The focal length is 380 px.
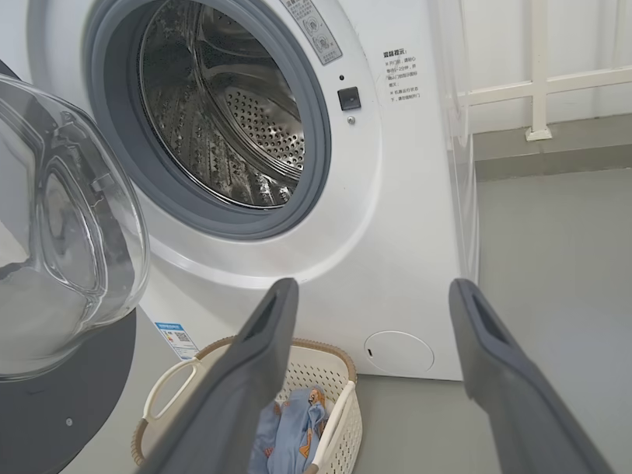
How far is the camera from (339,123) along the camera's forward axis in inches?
15.36

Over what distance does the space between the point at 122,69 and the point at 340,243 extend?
0.341m

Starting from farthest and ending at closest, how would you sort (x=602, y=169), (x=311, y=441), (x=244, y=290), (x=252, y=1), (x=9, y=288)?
(x=602, y=169) → (x=244, y=290) → (x=311, y=441) → (x=252, y=1) → (x=9, y=288)

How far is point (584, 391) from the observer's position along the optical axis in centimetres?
47.5

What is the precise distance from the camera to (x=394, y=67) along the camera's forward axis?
12.72 inches

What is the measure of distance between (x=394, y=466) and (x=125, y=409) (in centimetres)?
49.7

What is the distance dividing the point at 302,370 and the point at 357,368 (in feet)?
0.289

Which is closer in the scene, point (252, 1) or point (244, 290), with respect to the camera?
point (252, 1)

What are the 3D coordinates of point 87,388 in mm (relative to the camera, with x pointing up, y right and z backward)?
(-145, -218, -386)

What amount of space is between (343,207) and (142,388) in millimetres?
559

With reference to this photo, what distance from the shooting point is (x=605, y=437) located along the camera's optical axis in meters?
0.421

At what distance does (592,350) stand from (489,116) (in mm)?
731

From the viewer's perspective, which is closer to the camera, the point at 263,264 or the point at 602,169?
the point at 263,264

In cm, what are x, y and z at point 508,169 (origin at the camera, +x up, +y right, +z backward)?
(18.2, 51.3, -96.0)

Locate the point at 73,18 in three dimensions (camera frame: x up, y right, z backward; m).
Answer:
(0.244, -0.269, -0.436)

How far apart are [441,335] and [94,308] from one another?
0.383 metres

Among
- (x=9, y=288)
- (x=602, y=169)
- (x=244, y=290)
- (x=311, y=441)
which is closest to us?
(x=9, y=288)

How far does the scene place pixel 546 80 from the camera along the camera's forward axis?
0.863 m

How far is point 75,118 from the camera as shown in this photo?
1.211 feet

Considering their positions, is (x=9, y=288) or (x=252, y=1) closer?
(x=9, y=288)

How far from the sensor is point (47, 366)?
33.7 centimetres

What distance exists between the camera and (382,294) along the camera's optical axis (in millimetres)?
482

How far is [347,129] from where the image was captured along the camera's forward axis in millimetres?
389
